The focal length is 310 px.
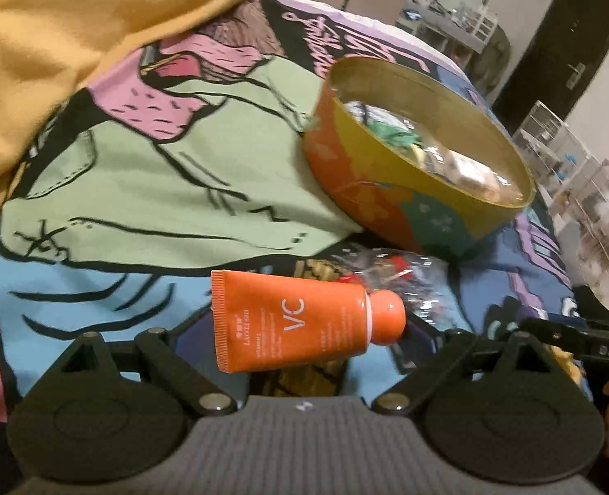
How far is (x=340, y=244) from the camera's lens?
25.2 centimetres

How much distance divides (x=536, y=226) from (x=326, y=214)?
36.6cm

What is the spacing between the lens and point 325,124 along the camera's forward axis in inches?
10.07

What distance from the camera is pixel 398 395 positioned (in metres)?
0.063

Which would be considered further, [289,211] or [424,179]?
[289,211]

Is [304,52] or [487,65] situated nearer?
[304,52]

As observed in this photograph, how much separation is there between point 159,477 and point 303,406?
0.034 meters

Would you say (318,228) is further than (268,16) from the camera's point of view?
No

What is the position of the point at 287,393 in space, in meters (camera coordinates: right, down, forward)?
(-0.010, 0.087, 0.167)

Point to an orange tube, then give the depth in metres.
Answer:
(292,328), 0.117 metres

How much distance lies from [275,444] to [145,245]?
169 mm

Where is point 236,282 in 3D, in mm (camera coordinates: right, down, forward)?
(-26, 13, 113)

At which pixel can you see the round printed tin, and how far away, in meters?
(349,176), 0.253 meters

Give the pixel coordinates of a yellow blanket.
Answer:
(63, 41)

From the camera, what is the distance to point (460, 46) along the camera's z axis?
2.011m

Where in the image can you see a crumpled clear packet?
[394, 274]

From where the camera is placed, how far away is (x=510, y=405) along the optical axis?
0.163 ft

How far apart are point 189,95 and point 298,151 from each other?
5.59 inches

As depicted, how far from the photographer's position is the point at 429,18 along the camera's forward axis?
1768mm

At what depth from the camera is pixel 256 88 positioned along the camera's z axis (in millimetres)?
340

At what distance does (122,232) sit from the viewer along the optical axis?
17.5 cm
